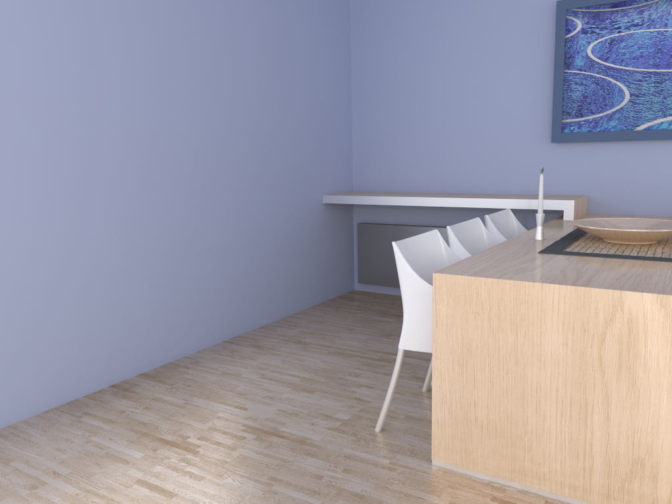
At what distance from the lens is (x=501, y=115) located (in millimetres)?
4125

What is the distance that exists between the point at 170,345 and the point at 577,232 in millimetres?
2275

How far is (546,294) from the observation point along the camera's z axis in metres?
1.83

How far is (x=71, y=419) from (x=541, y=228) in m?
2.32

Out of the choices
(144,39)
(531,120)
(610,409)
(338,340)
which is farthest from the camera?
(531,120)

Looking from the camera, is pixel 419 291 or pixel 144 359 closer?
pixel 419 291

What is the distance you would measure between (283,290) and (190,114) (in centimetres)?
143

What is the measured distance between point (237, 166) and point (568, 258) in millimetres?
2138

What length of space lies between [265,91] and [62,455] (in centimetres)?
249

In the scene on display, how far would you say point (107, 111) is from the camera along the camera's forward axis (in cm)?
284

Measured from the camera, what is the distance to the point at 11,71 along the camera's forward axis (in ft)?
7.99

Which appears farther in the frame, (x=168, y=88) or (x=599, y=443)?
(x=168, y=88)

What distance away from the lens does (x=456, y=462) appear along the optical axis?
82.1 inches

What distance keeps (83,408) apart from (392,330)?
191 cm

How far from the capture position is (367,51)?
15.1ft

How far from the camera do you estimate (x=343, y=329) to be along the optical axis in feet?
12.6

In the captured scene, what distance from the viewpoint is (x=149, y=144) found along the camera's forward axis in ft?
10.1

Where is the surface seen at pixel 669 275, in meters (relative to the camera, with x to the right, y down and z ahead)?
(1.09, 0.08, 1.91)

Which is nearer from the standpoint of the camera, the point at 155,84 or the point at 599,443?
the point at 599,443

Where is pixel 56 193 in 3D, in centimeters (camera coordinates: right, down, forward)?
(-127, -26, 264)

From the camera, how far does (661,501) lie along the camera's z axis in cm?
174

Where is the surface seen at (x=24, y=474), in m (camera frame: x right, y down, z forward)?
(-1.14, 0.81, 2.13)

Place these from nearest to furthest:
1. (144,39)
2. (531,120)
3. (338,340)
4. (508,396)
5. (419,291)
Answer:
(508,396) → (419,291) → (144,39) → (338,340) → (531,120)
